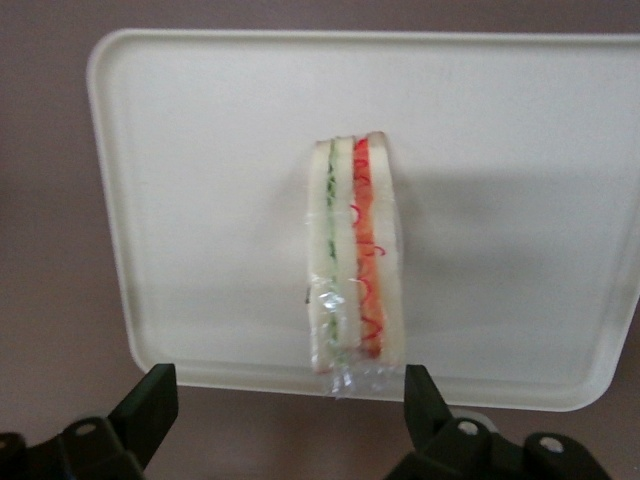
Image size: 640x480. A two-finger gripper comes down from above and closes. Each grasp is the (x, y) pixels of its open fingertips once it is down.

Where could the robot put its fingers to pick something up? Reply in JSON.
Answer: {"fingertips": [[291, 253], [416, 248]]}

